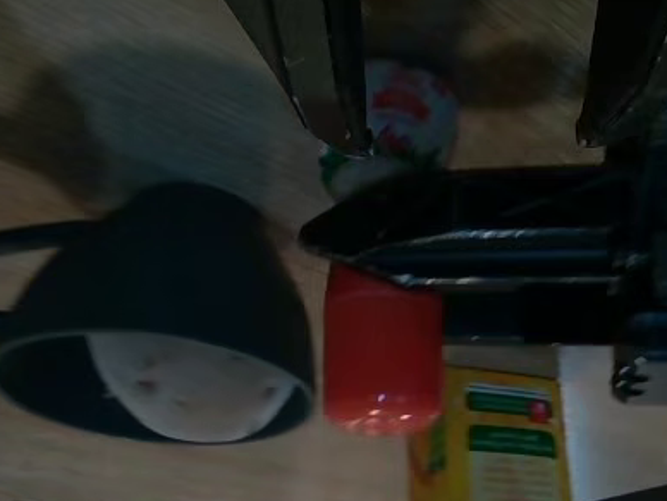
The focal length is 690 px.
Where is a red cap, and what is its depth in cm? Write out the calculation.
Pixel: (382, 341)
Opposite edges: (383, 281), (383, 434)
Size in pixels = 434 - 281 = 153 px
True size ≈ 3.5 cm
Depth = focal length * true size / size in pixels = 690 * 3.5 / 153 = 15.8 cm
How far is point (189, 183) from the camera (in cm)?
23.2
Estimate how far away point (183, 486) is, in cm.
59.6
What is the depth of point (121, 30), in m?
0.18
